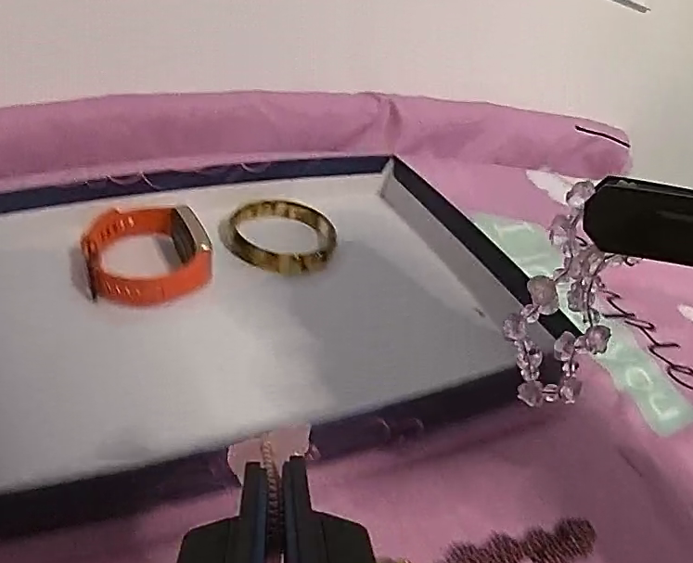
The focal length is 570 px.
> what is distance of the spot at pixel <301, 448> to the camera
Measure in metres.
0.134
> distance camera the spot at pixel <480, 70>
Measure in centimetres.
48.9
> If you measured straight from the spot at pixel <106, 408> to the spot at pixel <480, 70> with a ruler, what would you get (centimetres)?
43.2
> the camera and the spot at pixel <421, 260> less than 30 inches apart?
yes
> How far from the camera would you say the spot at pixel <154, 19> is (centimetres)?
34.0
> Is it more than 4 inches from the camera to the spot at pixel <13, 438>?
yes
